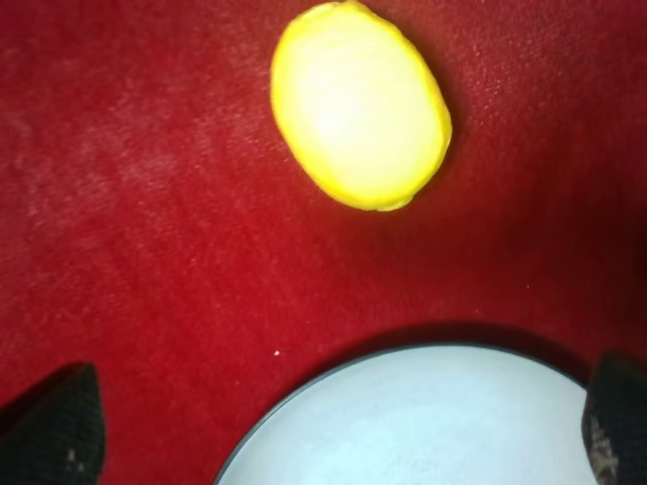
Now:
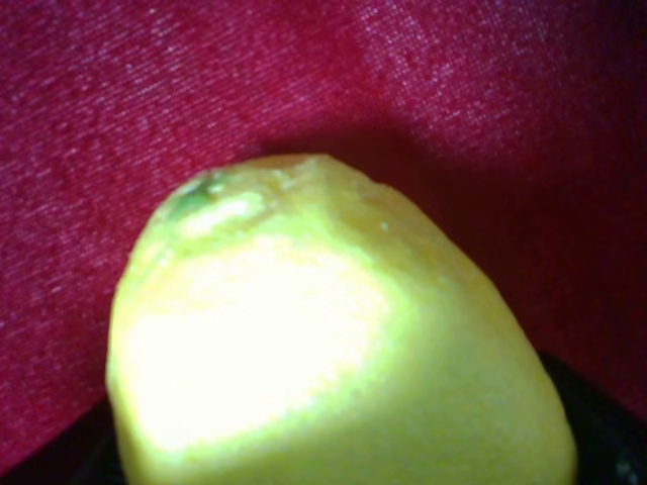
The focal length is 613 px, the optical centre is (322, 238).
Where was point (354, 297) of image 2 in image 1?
[399, 58]
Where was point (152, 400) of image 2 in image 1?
[333, 88]
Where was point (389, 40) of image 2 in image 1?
out of view
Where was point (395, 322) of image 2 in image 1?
[413, 65]
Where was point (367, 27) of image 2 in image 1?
out of view
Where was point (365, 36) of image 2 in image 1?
out of view
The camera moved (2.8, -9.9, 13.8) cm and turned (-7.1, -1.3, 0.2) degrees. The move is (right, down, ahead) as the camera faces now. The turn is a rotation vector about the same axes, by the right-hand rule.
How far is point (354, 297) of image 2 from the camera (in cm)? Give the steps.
In image 1: (399, 58)
Lens distortion: small
Corrected for the turn = (399, 58) rotated by (7.1, 1.3, -0.2) degrees = (416, -29)
Shift in y = -29 - 297 = -326 px
Pixels from centre = -29 - 238 = -267 px
Depth = (focal length * move down - pixels from centre * move ahead) / shift = (613 * (-9.9) - (-267) * 13.8) / (-326) = (-6068.7 - (-3684.6)) / (-326) = -2384.1 / (-326) = 7.3 cm
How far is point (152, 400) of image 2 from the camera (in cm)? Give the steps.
In image 1: (333, 88)
Lens distortion: small
Corrected for the turn = (333, 88) rotated by (7.1, 1.3, -0.2) degrees = (347, 4)
Shift in y = 4 - 400 = -396 px
Pixels from centre = 4 - 238 = -234 px
Depth = (focal length * move down - pixels from centre * move ahead) / shift = (613 * (-9.9) - (-234) * 13.8) / (-396) = (-6068.7 - (-3229.2)) / (-396) = -2839.5 / (-396) = 7.2 cm
